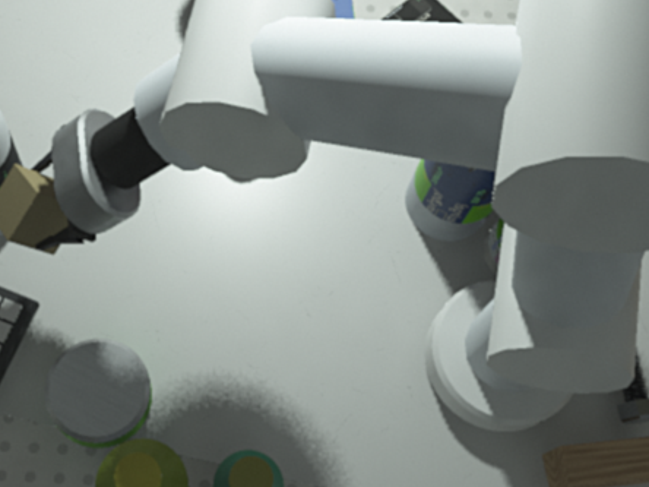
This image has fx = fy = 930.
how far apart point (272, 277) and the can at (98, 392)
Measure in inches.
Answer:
Around 7.3 inches.
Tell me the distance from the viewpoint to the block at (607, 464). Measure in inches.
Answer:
Around 29.5 inches.
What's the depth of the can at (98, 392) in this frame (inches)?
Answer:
Around 28.6 inches.
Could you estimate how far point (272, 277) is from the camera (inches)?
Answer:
Around 32.3 inches.
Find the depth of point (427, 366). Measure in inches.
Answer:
Around 31.4 inches.
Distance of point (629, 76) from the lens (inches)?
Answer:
Around 15.7 inches.
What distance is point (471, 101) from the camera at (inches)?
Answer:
Around 17.8 inches.
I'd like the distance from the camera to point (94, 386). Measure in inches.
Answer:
Around 28.7 inches.
